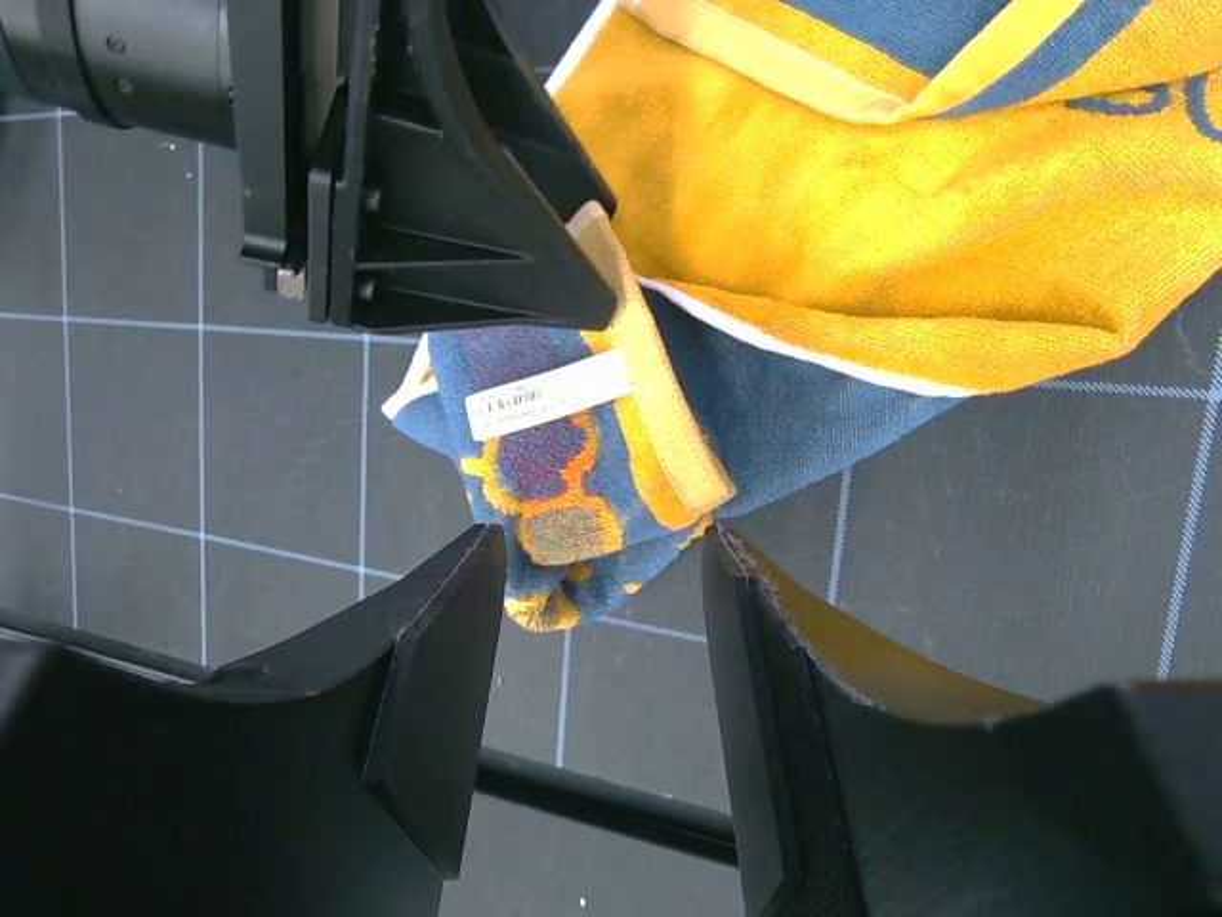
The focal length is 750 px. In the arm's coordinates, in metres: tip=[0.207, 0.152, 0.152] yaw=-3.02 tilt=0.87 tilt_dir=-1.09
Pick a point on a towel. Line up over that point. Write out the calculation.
Towel: pixel (930, 195)
Spot straight below the gripper: (719, 496)
Offset right in the image ≈ 0.058 m
Offset up in the image ≈ 0.096 m
Image right, in the arm's axes = (cos(yaw), sin(yaw)) = (cos(-3.02), sin(-3.02)) = (-0.993, -0.121)
Image up, in the arm's axes = (-sin(yaw), cos(yaw)) = (0.121, -0.993)
Move = offset right · image right + offset up · image up = 0.058 · (-0.993, -0.121) + 0.096 · (0.121, -0.993) = (-0.046, -0.102) m
Goal = tip + move = (0.207, 0.152) + (-0.046, -0.102) = (0.161, 0.050) m
Distance to move = √((-0.046)² + (-0.102)²) = 0.112 m
Lined up already (within 0.02 m)? 0.112 ≥ 0.02, so no
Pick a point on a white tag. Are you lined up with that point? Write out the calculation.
White tag: pixel (596, 381)
Spot straight below the gripper: (719, 496)
Offset right in the image ≈ -0.037 m
Offset up in the image ≈ 0.035 m
Image right, in the arm's axes = (cos(yaw), sin(yaw)) = (cos(-3.02), sin(-3.02)) = (-0.993, -0.121)
Image up, in the arm's axes = (-sin(yaw), cos(yaw)) = (0.121, -0.993)
Move = offset right · image right + offset up · image up = -0.037 · (-0.993, -0.121) + 0.035 · (0.121, -0.993) = (0.041, -0.030) m
Goal = tip + move = (0.207, 0.152) + (0.041, -0.030) = (0.248, 0.122) m
Distance to move = √(0.041² + (-0.030)²) = 0.051 m
Lined up (within 0.02 m)? 0.051 ≥ 0.02, so no
